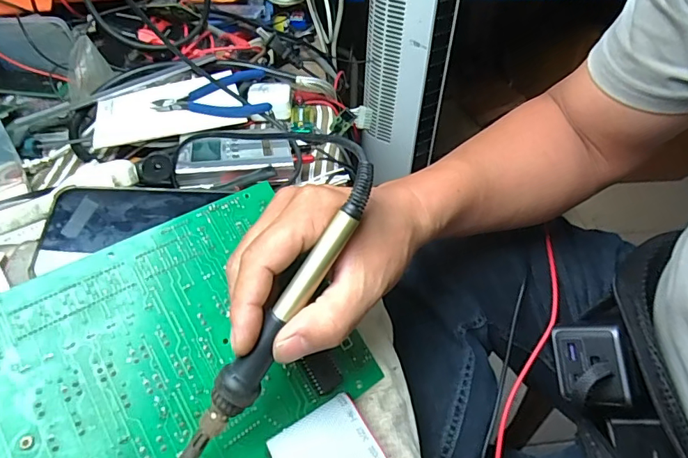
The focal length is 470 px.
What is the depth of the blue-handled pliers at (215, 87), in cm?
48.7
